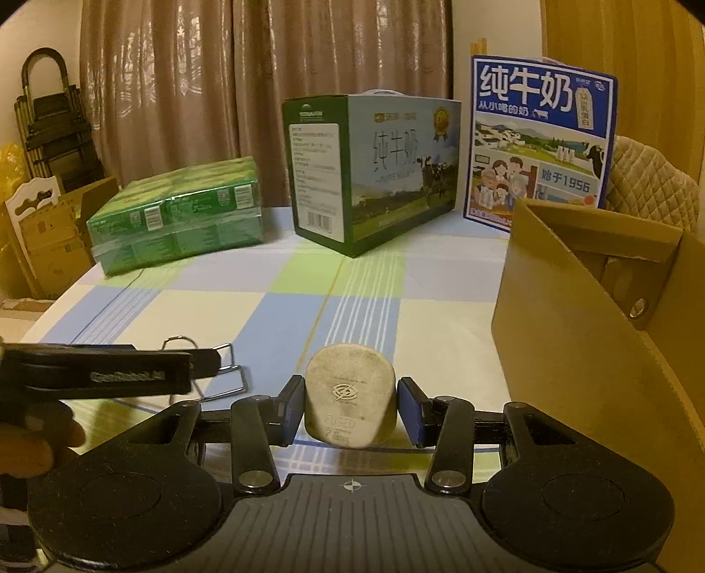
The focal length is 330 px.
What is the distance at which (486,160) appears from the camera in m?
0.45

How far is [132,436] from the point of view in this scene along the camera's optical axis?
0.06m

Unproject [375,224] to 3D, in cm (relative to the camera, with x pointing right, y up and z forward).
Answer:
(3.0, 10.5, 42.2)

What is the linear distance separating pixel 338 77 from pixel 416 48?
13.81 inches

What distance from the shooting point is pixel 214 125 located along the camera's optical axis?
4.075 feet

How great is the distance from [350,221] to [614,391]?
340 mm

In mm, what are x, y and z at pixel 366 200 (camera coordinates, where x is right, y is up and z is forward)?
(18, 129, 392)

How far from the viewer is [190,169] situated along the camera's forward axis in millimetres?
533

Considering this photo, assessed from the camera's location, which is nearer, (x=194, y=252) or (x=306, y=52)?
(x=194, y=252)

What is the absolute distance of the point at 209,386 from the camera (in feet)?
0.81

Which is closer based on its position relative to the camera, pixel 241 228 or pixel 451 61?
pixel 241 228

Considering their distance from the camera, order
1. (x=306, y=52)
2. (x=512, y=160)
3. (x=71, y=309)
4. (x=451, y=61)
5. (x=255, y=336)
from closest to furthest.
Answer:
(x=255, y=336), (x=71, y=309), (x=512, y=160), (x=451, y=61), (x=306, y=52)

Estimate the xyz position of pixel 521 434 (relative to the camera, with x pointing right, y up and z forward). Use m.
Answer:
(0.042, -0.032, 0.069)

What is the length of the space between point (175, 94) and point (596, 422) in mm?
1726

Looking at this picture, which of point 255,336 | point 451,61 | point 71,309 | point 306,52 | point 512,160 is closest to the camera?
point 255,336

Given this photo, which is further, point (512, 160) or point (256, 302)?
point (512, 160)

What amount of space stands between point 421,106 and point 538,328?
0.36 m

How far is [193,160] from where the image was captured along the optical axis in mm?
1329

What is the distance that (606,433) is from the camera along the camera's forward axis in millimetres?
98

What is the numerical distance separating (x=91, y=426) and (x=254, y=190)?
0.35m

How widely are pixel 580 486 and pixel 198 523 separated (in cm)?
7.1

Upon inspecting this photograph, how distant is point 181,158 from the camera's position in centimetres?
132.9

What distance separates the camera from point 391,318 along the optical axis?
316 mm
